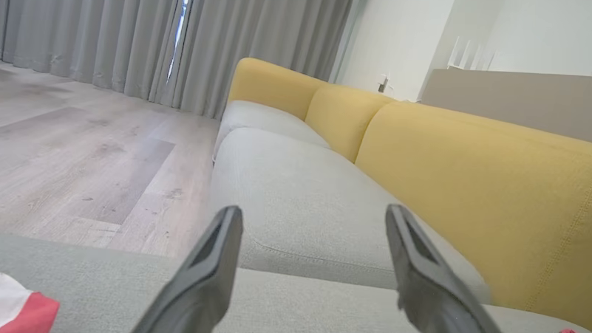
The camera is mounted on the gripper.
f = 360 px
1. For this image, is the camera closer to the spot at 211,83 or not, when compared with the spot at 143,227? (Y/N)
N
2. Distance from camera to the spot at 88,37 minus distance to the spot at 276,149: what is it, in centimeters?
206 cm behind.
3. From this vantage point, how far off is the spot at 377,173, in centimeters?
Maybe 147 cm.
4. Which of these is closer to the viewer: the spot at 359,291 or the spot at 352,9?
The spot at 359,291, I think.
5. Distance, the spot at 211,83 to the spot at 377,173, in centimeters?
Somewhere around 251 cm.
